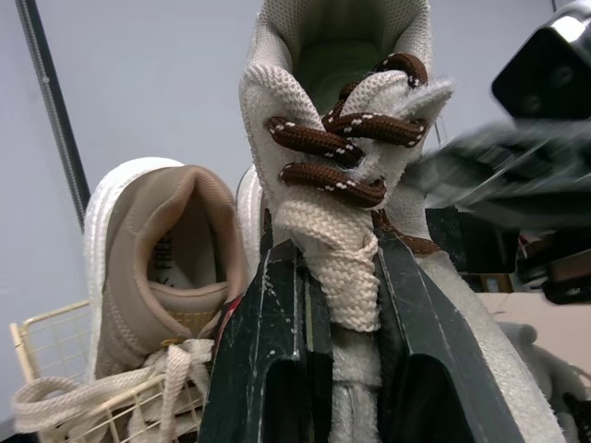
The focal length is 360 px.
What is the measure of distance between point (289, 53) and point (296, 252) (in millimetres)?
57

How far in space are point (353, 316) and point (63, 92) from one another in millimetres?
851

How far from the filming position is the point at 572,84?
0.411ft

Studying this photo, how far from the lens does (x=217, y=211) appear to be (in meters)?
0.210

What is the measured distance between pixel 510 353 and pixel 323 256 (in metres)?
0.044

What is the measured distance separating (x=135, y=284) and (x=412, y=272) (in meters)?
0.160

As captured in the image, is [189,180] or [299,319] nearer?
[299,319]

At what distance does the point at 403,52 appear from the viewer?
8.7cm

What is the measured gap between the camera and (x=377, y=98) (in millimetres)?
73

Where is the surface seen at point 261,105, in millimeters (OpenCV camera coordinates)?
(-8, -24, 74)

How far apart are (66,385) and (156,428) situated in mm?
49

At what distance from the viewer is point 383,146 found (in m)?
0.071

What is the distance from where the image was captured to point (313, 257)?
7.0cm

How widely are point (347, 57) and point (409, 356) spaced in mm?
87

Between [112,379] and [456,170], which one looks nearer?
[456,170]

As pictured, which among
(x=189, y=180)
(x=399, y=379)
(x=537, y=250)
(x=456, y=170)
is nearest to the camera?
(x=399, y=379)

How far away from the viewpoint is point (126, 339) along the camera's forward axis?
0.588 ft

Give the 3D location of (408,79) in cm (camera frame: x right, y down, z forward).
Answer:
(2.3, -2.9, 7.5)

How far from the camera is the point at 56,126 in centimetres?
66.9

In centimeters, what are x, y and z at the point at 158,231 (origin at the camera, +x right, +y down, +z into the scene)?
(-7.6, 0.5, 19.6)

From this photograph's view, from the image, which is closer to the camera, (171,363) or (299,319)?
(299,319)

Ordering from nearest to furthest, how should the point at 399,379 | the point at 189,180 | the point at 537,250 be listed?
1. the point at 399,379
2. the point at 537,250
3. the point at 189,180

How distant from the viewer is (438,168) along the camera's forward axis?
95 millimetres
